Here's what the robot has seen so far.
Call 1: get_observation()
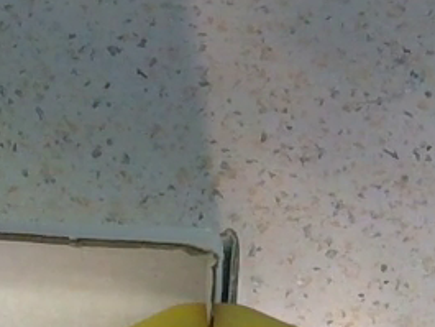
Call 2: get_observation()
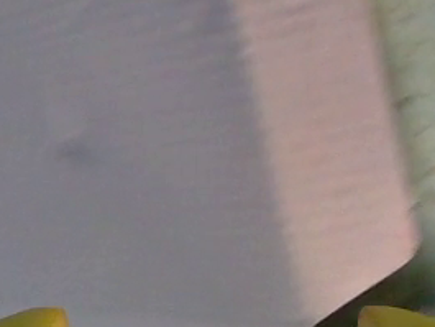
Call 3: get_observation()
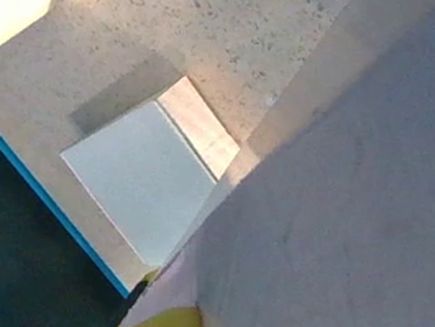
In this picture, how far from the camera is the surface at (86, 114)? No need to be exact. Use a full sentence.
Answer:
The surface at (86, 114) appears at a camera distance of 56 centimeters.
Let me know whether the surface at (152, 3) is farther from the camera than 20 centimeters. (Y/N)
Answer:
Y
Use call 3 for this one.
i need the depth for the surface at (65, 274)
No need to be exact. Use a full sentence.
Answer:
The z-distance from the camera to the surface at (65, 274) is 82 centimeters.
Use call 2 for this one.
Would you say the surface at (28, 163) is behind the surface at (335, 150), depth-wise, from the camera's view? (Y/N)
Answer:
Y
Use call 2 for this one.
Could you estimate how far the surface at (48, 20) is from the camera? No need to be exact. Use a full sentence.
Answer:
The camera's distance to the surface at (48, 20) comes out to 18 centimeters.
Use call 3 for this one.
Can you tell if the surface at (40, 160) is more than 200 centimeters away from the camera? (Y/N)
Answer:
N
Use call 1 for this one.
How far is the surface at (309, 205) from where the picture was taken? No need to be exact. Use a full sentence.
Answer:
From the look of it, the surface at (309, 205) is 21 centimeters from the camera.
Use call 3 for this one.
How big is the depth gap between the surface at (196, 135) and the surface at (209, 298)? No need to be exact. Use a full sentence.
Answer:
The offset in depth of the surface at (196, 135) relative to the surface at (209, 298) is 33 centimeters.
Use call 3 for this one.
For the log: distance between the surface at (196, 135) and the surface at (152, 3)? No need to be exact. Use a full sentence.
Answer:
Measured in 3D, the distance from the surface at (196, 135) to the surface at (152, 3) is 9 centimeters.
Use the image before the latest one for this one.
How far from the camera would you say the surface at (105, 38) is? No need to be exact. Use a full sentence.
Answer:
Relative to the camera, the surface at (105, 38) sits at a depth of 16 centimeters.
